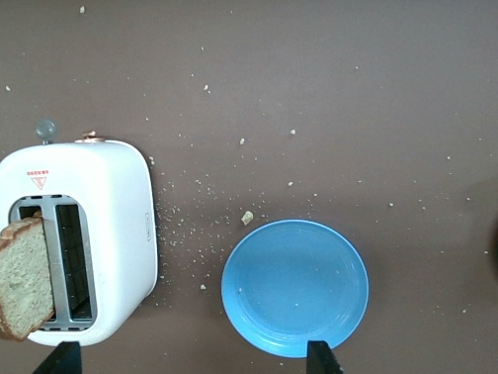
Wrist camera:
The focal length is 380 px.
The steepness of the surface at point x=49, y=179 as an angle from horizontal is 3 deg.
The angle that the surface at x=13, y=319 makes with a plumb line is 1 deg.
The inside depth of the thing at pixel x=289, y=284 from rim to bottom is 1.8 cm.
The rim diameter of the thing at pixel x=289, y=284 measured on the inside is 18.6 cm.
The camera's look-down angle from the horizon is 83 deg.
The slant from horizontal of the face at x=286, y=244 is 8 deg.
